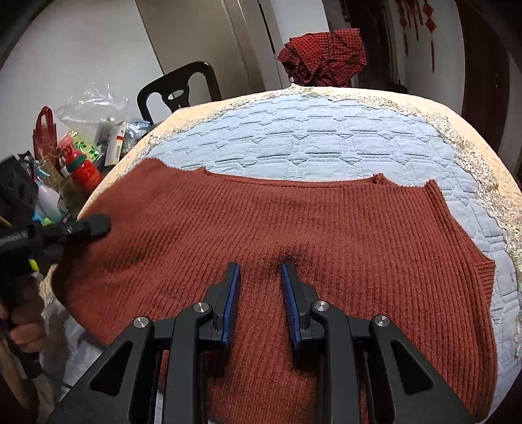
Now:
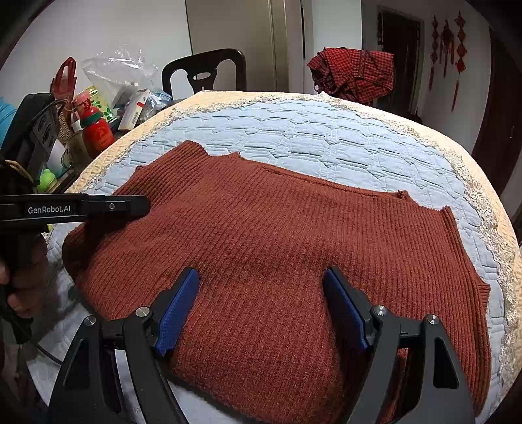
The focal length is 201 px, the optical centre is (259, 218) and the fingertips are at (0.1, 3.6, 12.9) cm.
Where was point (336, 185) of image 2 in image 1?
[301, 184]
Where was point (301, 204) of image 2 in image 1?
[264, 212]
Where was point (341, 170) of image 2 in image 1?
[310, 165]
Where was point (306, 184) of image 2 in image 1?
[269, 190]
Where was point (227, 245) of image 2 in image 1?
[194, 267]
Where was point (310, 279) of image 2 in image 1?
[270, 289]
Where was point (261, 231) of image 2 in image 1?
[223, 250]
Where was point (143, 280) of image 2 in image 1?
[127, 308]
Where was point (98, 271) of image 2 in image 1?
[90, 305]
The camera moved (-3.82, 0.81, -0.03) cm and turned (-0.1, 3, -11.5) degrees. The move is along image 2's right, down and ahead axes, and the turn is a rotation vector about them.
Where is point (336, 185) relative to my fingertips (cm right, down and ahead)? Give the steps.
Match in image 1: (301, 184)
Lens distortion: too large to triangulate
Depth ≈ 18.5 cm
Right of the camera ≈ 7.5 cm
Down from the camera ≈ -3.2 cm
From the fingertips = (right, down, depth) - fingertips = (7.5, -3.2, 18.5) - (0.1, 3.6, 12.9) = (7.4, -6.8, 5.6) cm
Between the fingers? no
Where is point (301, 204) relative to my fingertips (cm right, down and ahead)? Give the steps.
Match in image 1: (264, 212)
Lens distortion: small
Corrected for the turn = (264, 212) rotated by (0.1, -3, 11.5) degrees = (255, 212)
Shift in x = 255 - 301 = -46 px
Pixels from centre = 255 - 259 = -4 px
Depth = (focal length * move right - pixels from centre * move ahead) / shift = (201 * (-3.82) - (-4) * (-0.03)) / (-46) = (-767.82 - 0.12) / (-46) = -767.94 / (-46) = 16.7 cm
Right of the camera = (x - centre x) * depth / focal length = (301 - 259) * 16.7 / 201 = 3.5 cm
Down from the camera = (y - centre y) * depth / focal length = (204 - 218) * 16.7 / 201 = -1.2 cm
From the fingertips = (right, down, depth) - fingertips = (3.5, -1.2, 16.7) - (0.1, 3.6, 12.9) = (3.4, -4.8, 3.8) cm
Between the fingers? no
